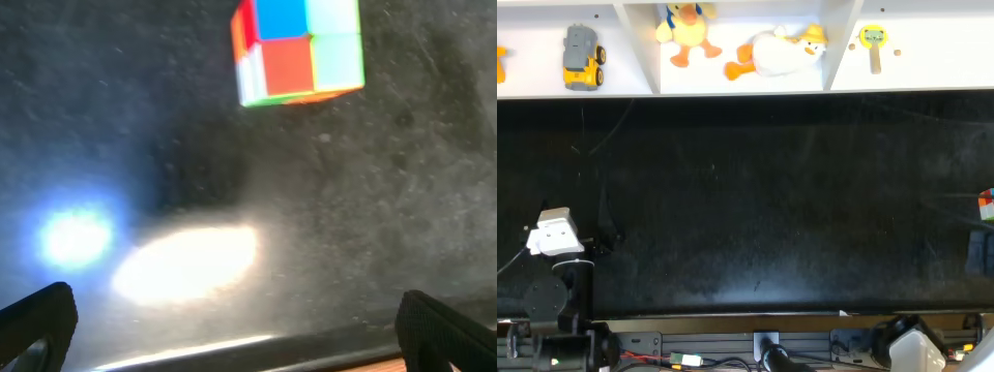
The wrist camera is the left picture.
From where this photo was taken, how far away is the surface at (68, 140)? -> Roughly 18.4 cm.
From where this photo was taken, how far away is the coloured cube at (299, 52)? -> Roughly 15.5 cm.
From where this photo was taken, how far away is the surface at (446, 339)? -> Roughly 7.7 cm.
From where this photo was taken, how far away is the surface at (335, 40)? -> Roughly 15.7 cm.
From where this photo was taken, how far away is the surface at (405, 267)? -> Roughly 23.4 cm.
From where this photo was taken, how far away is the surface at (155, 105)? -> Roughly 19.2 cm.
